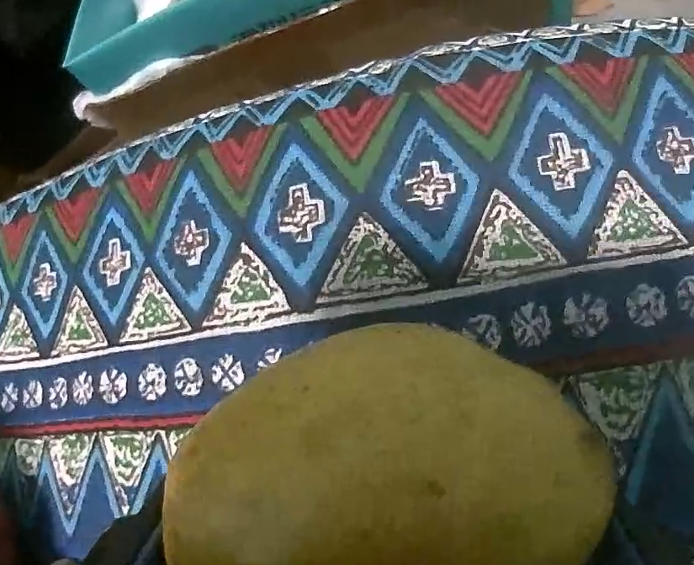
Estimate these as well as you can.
State how much farther from the camera the point at (59, 190) is than the point at (631, 511). Report lengths in cm. Leave out the unit.
Answer: 9.7
So how far away from us is the point at (119, 320) in this picture? Report lengths in cm. Leave out the unit.
Answer: 16.1
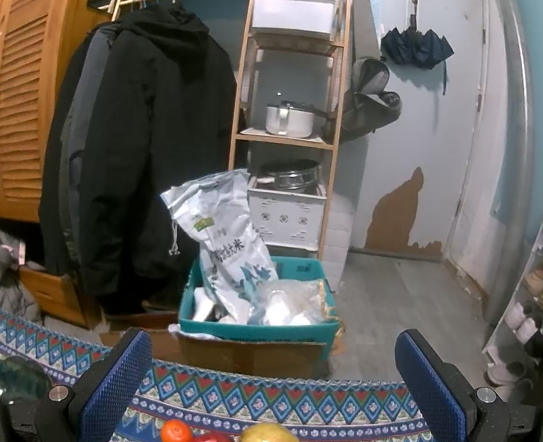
State how much farther from the camera the point at (472, 144) is than the point at (97, 233). Report lengths in cm. Leave out the unit.
Answer: 85.1
So how far away from us is the point at (81, 177) in this picture? Report lengths in cm. Leave out the unit.
Answer: 58.7
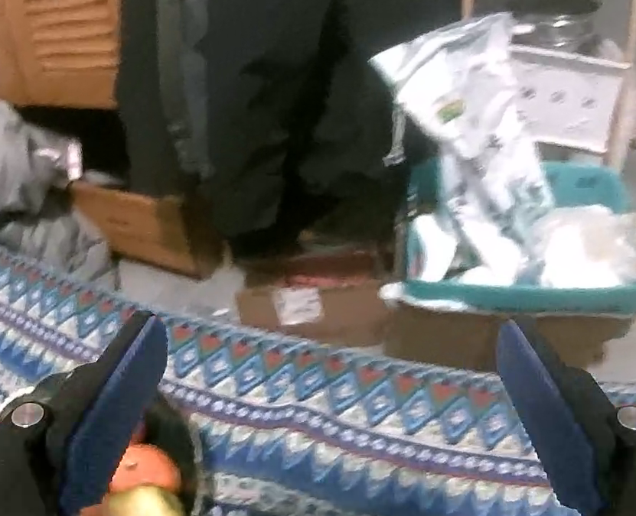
State how much farther from the camera the point at (445, 12) is than the point at (485, 286). Report lengths in cm. Leave out the unit.
Answer: 8.4
So how far away from us is the point at (156, 420) in this picture? Report lengths in cm. Leave out the unit.
Answer: 40.4
